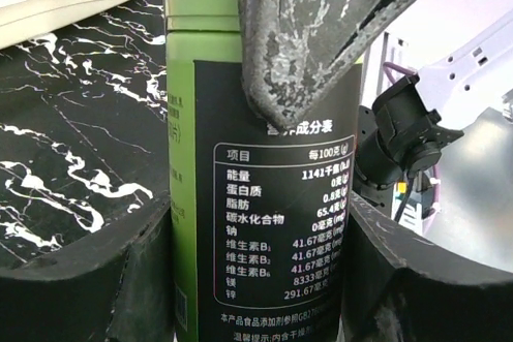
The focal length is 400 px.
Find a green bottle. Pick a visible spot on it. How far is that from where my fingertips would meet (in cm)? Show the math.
Where the fingertips would meet: at (259, 192), depth ≈ 14.9 cm
Green bottle: at (259, 193), depth ≈ 8.9 cm
Forward = object depth - fingertip depth = 8.9 - 14.9 = -6.0 cm
Right of the fingertips ≈ 0.1 cm
Down from the fingertips ≈ -0.8 cm
Distance = √(forward² + right² + down²) = √((-6.0)² + 0.1² + (-0.8)²) = 6.1 cm
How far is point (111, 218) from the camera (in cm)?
38.9
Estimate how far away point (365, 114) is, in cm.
53.0
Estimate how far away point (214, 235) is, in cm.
9.4
